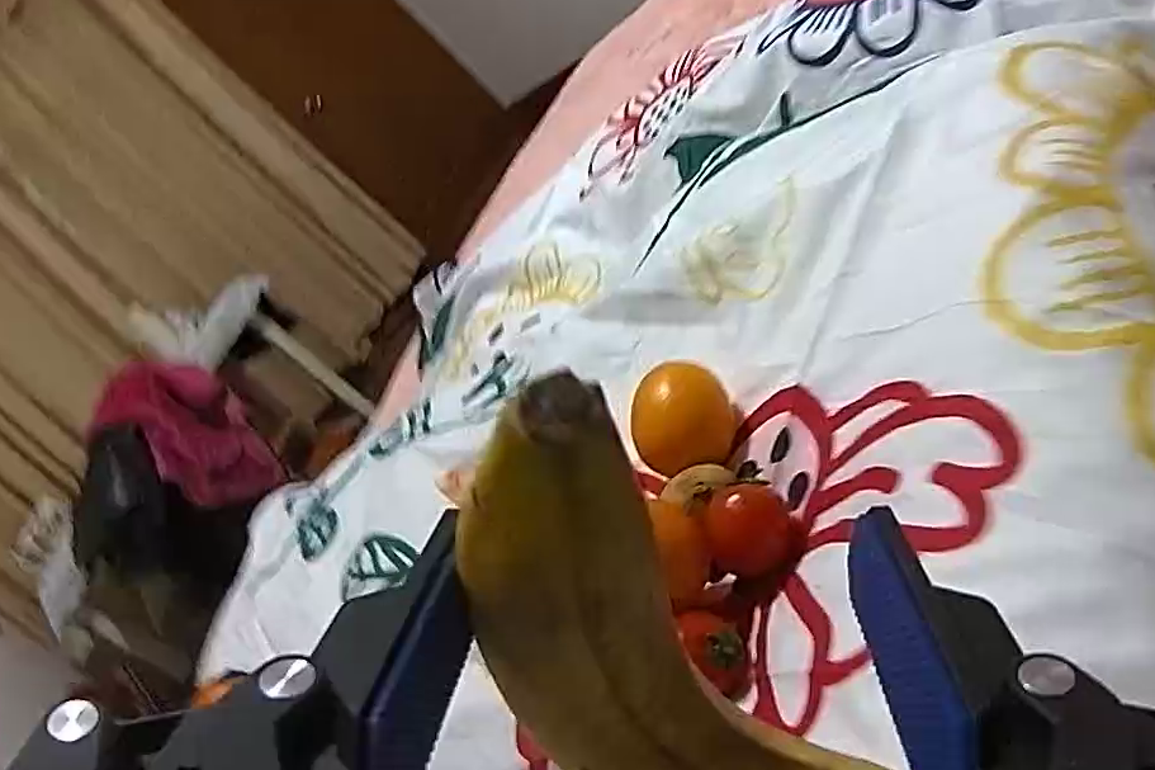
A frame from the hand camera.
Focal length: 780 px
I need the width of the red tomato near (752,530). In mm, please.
about 26 mm
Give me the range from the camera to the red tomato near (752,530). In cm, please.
about 22.3 cm
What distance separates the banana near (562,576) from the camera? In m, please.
about 0.101 m
